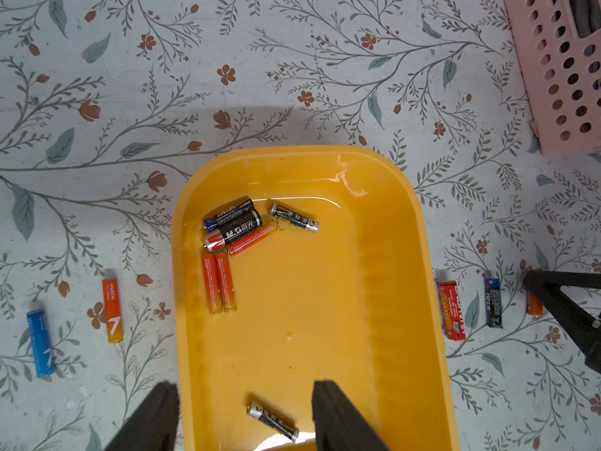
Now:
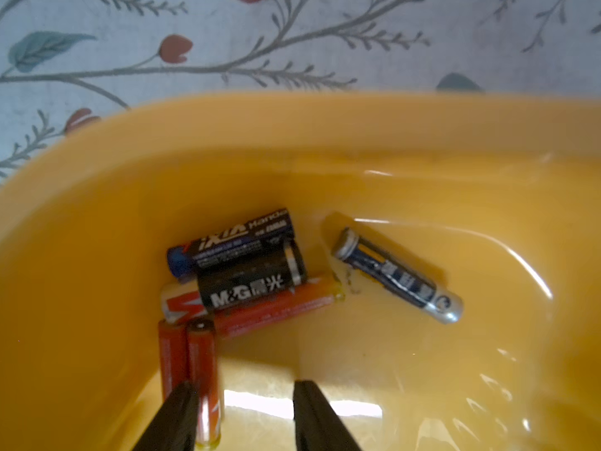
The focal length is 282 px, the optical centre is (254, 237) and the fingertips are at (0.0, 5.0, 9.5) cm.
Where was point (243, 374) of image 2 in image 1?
[244, 271]
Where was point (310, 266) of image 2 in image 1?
[262, 217]
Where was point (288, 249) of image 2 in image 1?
[253, 211]
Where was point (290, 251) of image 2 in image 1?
[254, 212]
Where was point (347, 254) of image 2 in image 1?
[274, 211]
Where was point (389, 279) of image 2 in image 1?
[291, 218]
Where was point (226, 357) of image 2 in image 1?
[234, 263]
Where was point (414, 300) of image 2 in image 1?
[301, 225]
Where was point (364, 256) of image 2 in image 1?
[280, 210]
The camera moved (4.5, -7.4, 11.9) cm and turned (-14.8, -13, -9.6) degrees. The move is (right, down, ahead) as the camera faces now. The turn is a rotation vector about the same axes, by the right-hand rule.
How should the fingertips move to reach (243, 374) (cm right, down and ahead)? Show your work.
In image 1: (244, 271)
Lens distortion: small
Corrected for the turn = (244, 271) rotated by (14.8, 13, 9.6) degrees = (309, 201)
Parallax in y = 201 - 374 = -173 px
Pixels from centre = 201 - 237 = -36 px
Depth = (focal length * move down - pixels from centre * move ahead) / parallax = (282 * (-7.4) - (-36) * 11.9) / (-173) = (-2086.8 - (-428.4)) / (-173) = -1658.4 / (-173) = 9.6 cm
Right of the camera ≈ -0.4 cm
Down from the camera ≈ 4.4 cm
From the fingertips = (right, down, depth) - fingertips = (-0.4, 4.4, 9.6) - (0.0, 5.0, 9.5) = (-0.4, -0.6, 0.1) cm
If I closed now, would that point be between the fingertips? yes
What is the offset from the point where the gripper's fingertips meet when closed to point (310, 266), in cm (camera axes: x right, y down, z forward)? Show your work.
In image 1: (262, 217)
Lens distortion: small
Corrected for the turn = (262, 217) rotated by (14.8, 13, 9.6) degrees = (340, 146)
Parallax in y = 146 - 266 = -120 px
Pixels from centre = 146 - 237 = -91 px
Depth = (focal length * move down - pixels from centre * move ahead) / parallax = (282 * (-7.4) - (-91) * 11.9) / (-120) = (-2086.8 - (-1082.9)) / (-120) = -1003.9 / (-120) = 8.4 cm
Right of the camera = (x - centre x) * depth / focal length = (310 - 254) * 8.4 / 282 = 1.7 cm
Down from the camera = (y - centre y) * depth / focal length = (266 - 237) * 8.4 / 282 = 0.9 cm
From the fingertips = (right, down, depth) - fingertips = (1.7, 0.9, 8.4) - (0.0, 5.0, 9.5) = (1.7, -4.1, -1.1) cm
If I closed now, would that point be between the fingertips? no
